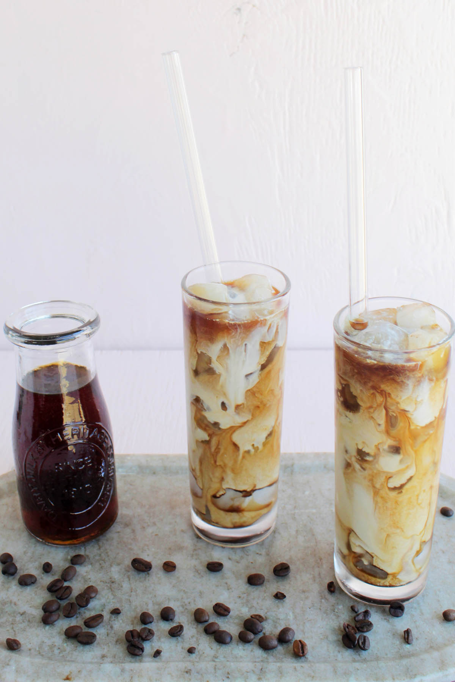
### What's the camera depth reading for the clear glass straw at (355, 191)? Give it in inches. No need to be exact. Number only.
22

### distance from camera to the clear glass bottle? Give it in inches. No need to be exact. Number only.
24

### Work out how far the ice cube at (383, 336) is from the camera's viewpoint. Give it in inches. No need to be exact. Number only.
21

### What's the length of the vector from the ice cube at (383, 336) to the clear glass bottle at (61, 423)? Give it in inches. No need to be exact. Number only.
8

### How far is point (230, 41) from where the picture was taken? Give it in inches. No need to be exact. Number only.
32

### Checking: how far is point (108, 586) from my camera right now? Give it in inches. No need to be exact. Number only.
24

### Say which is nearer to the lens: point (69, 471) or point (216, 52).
point (69, 471)

